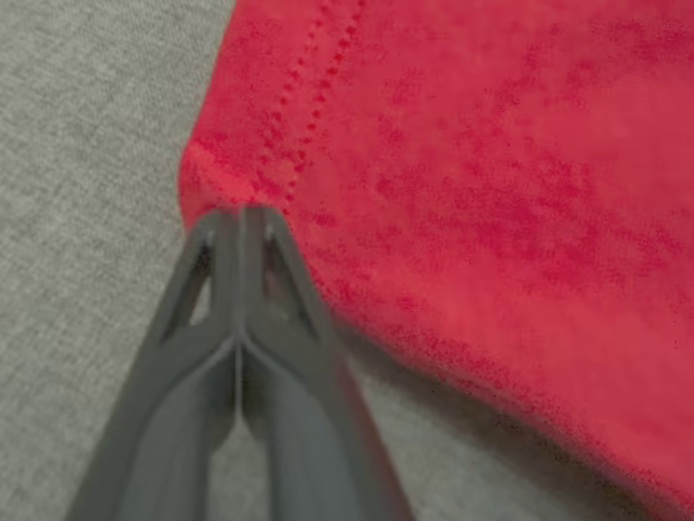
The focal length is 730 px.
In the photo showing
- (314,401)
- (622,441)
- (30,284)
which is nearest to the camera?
(314,401)

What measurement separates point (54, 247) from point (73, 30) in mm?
54

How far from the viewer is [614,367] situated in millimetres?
100

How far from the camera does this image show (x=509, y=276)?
104 mm

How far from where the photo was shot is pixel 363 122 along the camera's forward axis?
10.6cm

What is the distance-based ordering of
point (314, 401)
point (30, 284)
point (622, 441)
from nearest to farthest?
point (314, 401) → point (622, 441) → point (30, 284)

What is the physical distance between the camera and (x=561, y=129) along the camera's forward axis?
10.3 centimetres

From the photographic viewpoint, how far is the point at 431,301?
10.5cm

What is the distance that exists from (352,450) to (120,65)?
0.104 m

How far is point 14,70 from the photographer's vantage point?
14.0 cm

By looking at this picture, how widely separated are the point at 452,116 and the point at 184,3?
3.11 inches

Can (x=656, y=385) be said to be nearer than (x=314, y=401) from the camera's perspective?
No

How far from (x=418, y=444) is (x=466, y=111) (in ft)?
0.159

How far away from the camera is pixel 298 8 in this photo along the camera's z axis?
0.107 metres

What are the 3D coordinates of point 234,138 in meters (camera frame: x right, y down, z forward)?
(-0.017, -0.018, 0.108)

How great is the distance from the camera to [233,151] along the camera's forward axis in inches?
4.28

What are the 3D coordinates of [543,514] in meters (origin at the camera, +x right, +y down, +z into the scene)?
(0.026, 0.034, 0.112)

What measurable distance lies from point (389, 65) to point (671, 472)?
0.061m

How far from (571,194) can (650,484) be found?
0.116 ft

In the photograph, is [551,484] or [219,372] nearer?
[219,372]

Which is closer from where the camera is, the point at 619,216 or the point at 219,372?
the point at 219,372

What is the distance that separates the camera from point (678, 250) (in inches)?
3.97

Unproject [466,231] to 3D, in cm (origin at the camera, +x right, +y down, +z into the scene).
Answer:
(1.6, -0.4, 10.5)
